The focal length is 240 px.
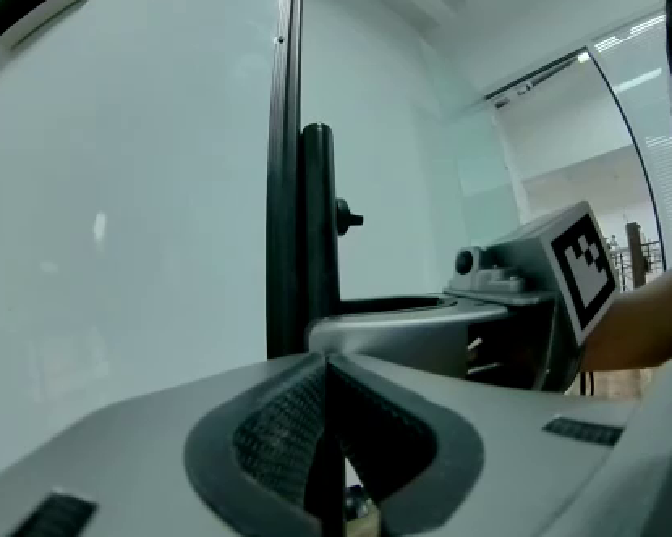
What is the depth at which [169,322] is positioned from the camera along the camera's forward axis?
59.1 cm

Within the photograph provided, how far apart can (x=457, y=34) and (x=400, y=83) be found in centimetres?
124.4

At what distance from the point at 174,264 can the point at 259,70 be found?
83.3 cm

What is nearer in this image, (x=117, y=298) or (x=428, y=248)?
(x=117, y=298)

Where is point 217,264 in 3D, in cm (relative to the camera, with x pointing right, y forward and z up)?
(-34.7, 67.7, 0.6)

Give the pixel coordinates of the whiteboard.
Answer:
(72,175)

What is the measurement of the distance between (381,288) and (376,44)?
5.359 ft

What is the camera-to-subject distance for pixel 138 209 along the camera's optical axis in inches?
21.86

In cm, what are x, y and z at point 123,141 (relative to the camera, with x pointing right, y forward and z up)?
(-63.4, 51.9, 35.6)

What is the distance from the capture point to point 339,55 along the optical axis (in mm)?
1037

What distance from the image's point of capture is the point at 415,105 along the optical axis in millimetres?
1396

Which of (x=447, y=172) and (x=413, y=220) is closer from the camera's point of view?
(x=413, y=220)

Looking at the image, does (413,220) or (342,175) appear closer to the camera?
(342,175)

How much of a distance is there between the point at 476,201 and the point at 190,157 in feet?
4.346

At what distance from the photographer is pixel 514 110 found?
262.5 cm

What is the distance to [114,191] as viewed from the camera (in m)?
0.514

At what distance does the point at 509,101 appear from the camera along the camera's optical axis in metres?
2.624

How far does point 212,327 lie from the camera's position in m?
0.657
